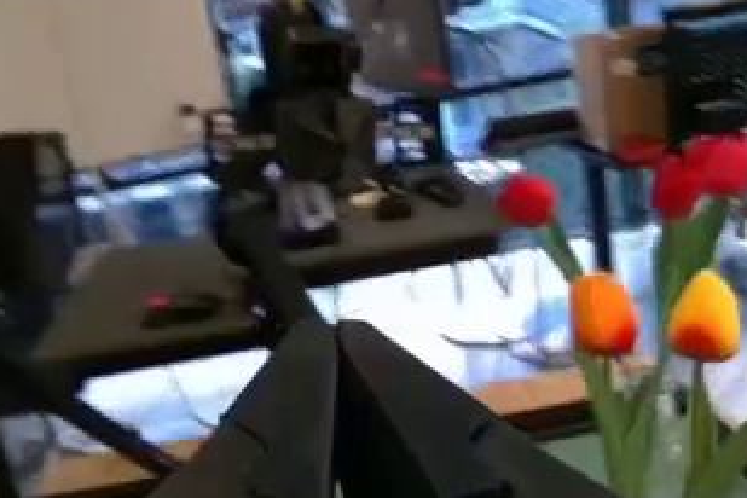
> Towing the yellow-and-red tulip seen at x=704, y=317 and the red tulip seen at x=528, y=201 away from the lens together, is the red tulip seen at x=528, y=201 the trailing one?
no
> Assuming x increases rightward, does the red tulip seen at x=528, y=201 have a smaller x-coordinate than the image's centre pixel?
no
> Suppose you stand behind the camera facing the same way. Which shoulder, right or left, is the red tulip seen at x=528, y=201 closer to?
right
